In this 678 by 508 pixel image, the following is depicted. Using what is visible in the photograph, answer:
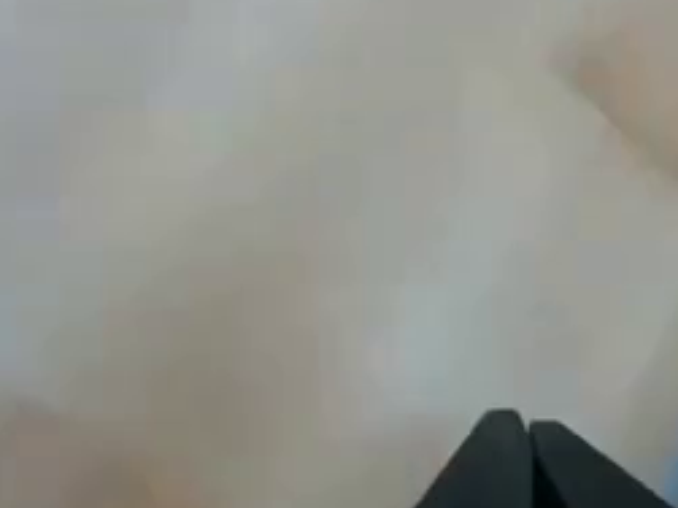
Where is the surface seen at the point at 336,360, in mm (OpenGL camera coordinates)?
(0, -17, -139)

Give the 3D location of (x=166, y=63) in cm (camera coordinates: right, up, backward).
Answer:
(-2.7, 3.0, -14.5)

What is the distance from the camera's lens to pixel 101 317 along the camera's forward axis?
5.43 inches

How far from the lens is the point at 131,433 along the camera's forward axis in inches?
5.33

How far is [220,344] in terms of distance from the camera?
0.14 meters

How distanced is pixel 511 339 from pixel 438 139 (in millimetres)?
35

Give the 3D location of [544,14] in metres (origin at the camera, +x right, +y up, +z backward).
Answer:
(0.036, 0.042, -0.151)

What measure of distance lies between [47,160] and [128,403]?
3.9cm

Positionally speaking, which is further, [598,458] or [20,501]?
[20,501]

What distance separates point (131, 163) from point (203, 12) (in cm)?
2.7

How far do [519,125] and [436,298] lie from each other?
0.03 meters

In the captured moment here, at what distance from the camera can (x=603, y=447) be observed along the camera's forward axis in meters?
0.14

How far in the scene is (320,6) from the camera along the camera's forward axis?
149 mm

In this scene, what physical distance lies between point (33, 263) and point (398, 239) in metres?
0.06

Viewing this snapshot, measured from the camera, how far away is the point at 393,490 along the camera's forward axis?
13.6 cm

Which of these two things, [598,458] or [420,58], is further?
[420,58]

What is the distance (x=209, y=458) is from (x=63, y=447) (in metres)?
0.02

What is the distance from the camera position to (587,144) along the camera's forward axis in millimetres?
148

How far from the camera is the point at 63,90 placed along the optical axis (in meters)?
0.14

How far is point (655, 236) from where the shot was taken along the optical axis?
5.75 inches

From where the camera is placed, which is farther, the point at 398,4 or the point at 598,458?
the point at 398,4
